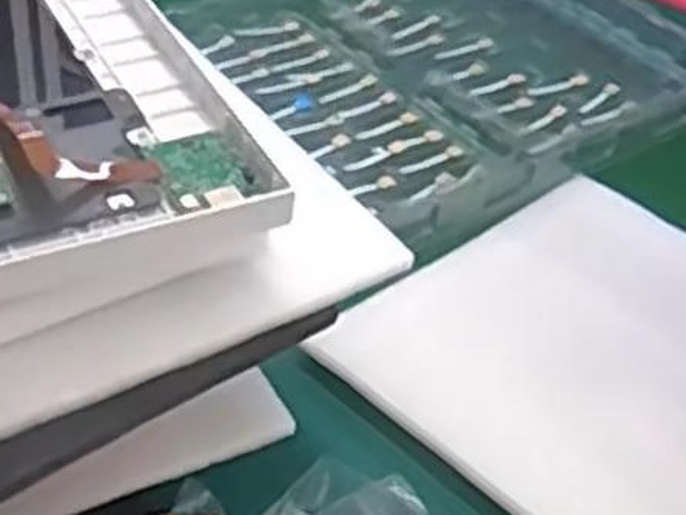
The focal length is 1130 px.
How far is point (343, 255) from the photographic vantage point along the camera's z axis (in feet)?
1.652

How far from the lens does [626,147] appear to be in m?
0.846

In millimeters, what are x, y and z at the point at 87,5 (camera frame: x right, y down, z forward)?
(-137, -135, 593)

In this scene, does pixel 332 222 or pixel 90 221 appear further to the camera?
pixel 332 222

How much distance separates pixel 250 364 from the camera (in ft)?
1.653

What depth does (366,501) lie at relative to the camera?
1.651 feet

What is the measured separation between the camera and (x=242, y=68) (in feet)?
2.873

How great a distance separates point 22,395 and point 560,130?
20.78 inches

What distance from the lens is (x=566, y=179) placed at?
81.5cm

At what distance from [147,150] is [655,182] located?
0.473 metres

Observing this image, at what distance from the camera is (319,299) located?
0.495 meters

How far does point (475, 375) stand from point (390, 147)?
0.221 m

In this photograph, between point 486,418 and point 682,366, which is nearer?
point 486,418

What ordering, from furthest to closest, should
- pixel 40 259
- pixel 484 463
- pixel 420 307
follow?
pixel 420 307, pixel 484 463, pixel 40 259

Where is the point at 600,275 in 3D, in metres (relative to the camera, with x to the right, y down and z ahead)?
(0.166, 0.012, 0.755)

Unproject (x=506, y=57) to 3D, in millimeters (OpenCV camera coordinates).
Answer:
(131, -162, 930)

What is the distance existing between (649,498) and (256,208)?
287 millimetres

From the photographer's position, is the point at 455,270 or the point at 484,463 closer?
the point at 484,463

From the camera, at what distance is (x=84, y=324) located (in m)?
0.456

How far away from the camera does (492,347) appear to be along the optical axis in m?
0.685

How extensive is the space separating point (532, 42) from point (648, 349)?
1.105 ft

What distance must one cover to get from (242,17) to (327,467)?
505mm

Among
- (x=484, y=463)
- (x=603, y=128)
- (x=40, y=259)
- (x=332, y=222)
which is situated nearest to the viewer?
(x=40, y=259)
